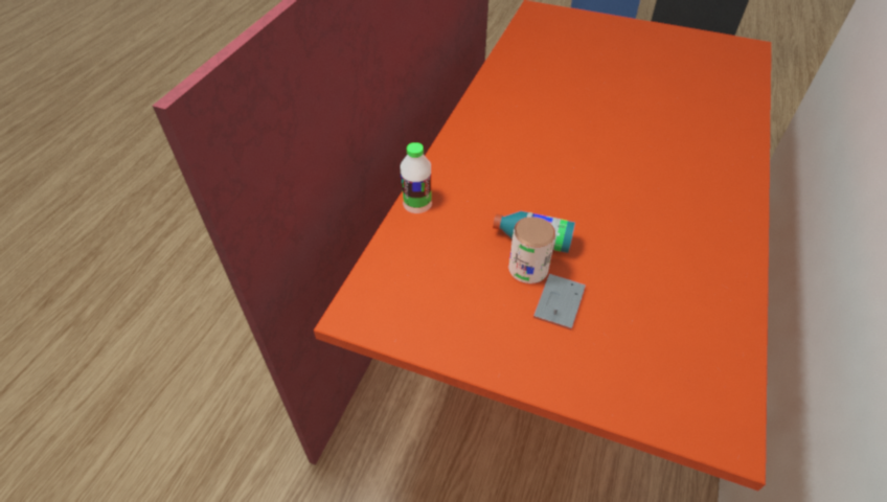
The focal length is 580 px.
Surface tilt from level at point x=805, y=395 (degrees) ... 90
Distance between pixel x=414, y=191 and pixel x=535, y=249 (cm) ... 29.2
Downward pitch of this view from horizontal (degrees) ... 48
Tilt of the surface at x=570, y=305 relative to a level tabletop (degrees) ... 0
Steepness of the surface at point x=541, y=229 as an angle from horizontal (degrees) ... 0
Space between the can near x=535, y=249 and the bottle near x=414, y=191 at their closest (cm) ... 21.7
